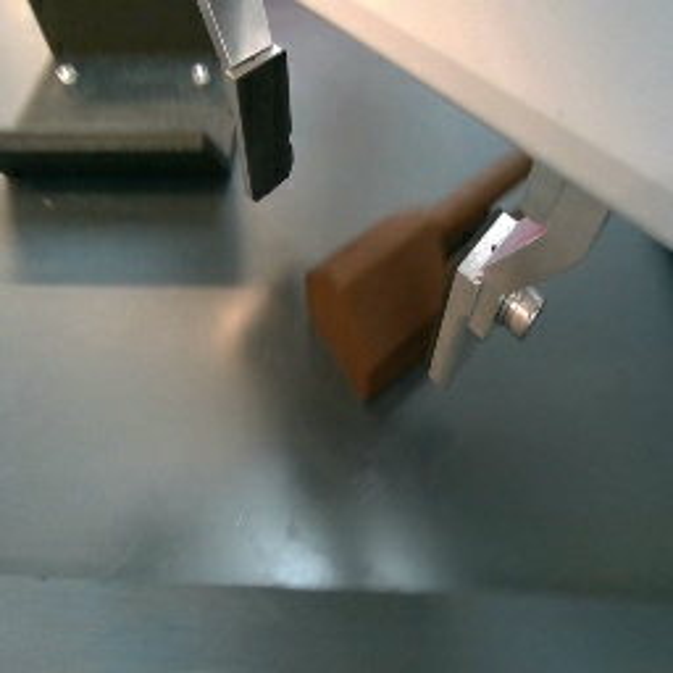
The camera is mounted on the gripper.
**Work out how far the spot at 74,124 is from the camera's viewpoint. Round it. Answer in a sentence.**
The spot at 74,124 lies at roughly 9 inches from the camera.

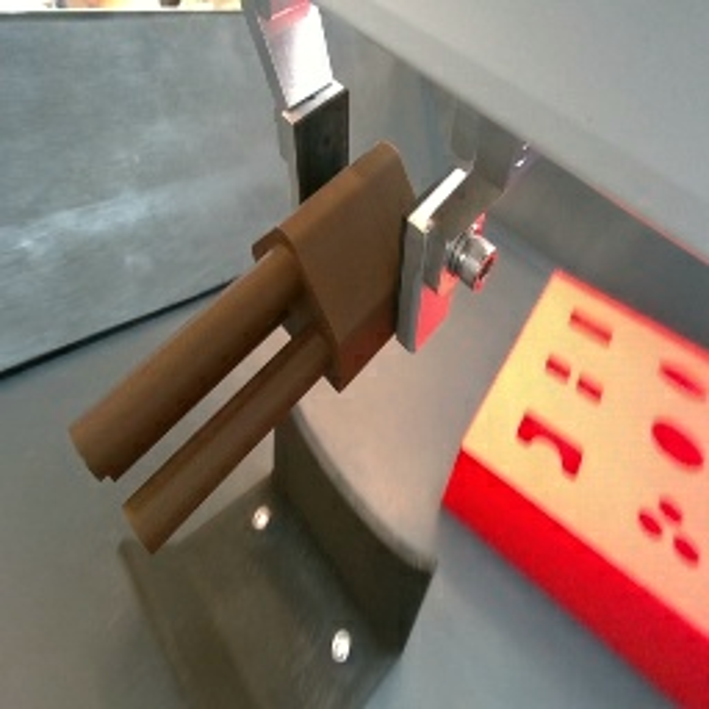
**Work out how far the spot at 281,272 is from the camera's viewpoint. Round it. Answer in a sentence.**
The spot at 281,272 lies at roughly 5 inches from the camera.

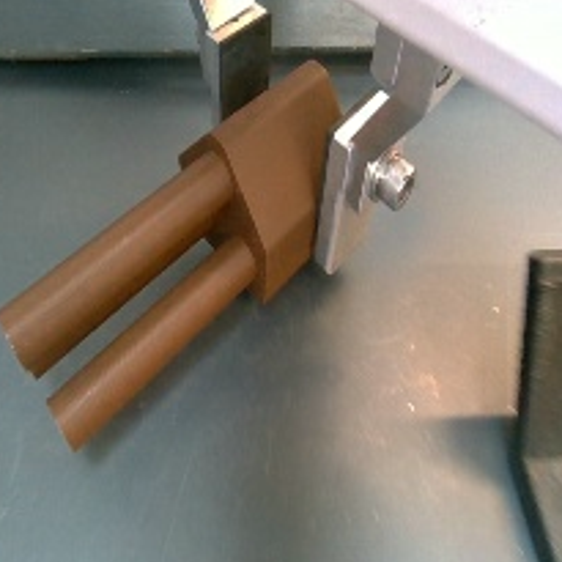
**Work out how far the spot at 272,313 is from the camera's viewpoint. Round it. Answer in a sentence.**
The spot at 272,313 lies at roughly 6 inches from the camera.

